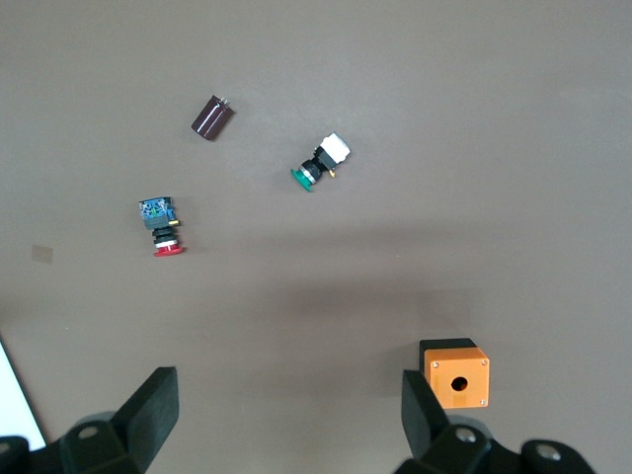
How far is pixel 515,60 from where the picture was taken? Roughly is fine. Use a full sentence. Relative to the camera, pixel 515,60 sits at a depth of 49 centimeters.
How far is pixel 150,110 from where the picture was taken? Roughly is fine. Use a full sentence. Relative to the camera, pixel 150,110 sits at a depth of 51 centimeters.
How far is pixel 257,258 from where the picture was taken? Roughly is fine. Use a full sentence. Relative to the camera, pixel 257,258 sits at a depth of 54 centimeters.
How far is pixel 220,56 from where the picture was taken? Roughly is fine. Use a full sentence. Relative to the camera, pixel 220,56 sits at a depth of 49 centimeters.
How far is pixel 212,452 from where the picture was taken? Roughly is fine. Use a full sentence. Relative to the camera, pixel 212,452 sits at a depth of 60 centimeters.
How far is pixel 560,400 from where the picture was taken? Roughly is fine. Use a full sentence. Relative to the camera, pixel 560,400 sits at a depth of 57 centimeters.
